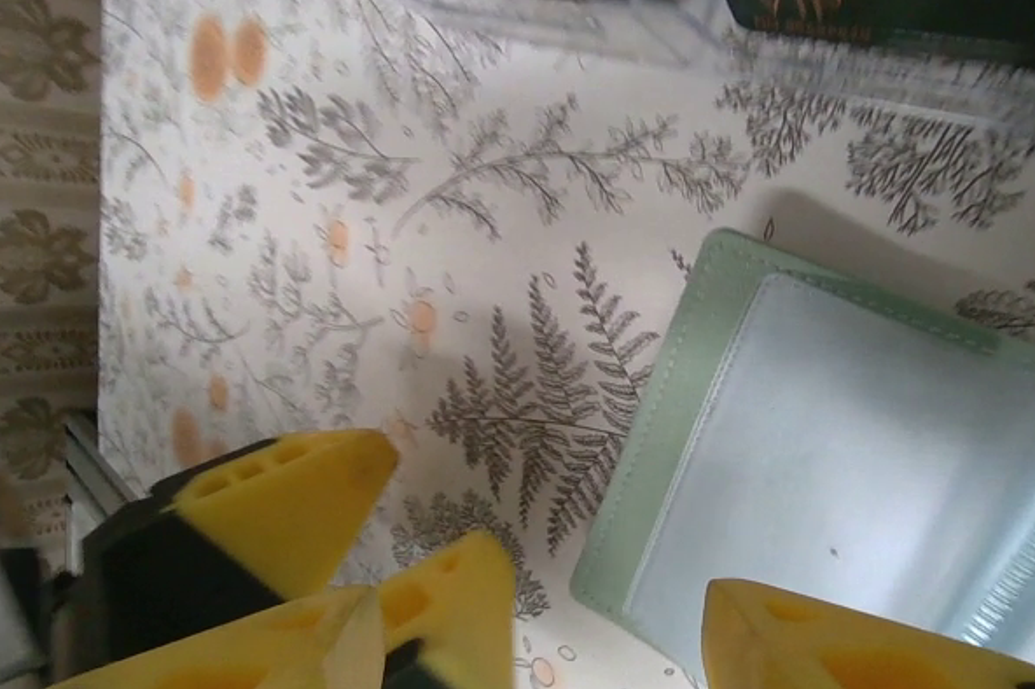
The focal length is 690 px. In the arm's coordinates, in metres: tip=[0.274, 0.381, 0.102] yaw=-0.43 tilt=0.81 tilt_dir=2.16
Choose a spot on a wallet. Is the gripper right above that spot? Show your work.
Wallet: pixel (847, 445)
Where the gripper would land: (773, 497)
Offset right in the image ≈ 0.016 m
Offset up in the image ≈ 0.014 m
Image right, in the arm's axes = (cos(yaw), sin(yaw)) = (cos(-0.43), sin(-0.43)) = (0.909, -0.417)
Image up, in the arm's axes = (-sin(yaw), cos(yaw)) = (0.417, 0.909)
Move = offset right × image right + offset up × image up = 0.016 × (0.909, -0.417) + 0.014 × (0.417, 0.909) = (0.020, 0.006) m
Goal = tip + move = (0.274, 0.381) + (0.020, 0.006) = (0.294, 0.387) m
Distance to move = √(0.020² + 0.006²) = 0.021 m
Lined up (within 0.02 m)? 0.021 ≥ 0.02, so no
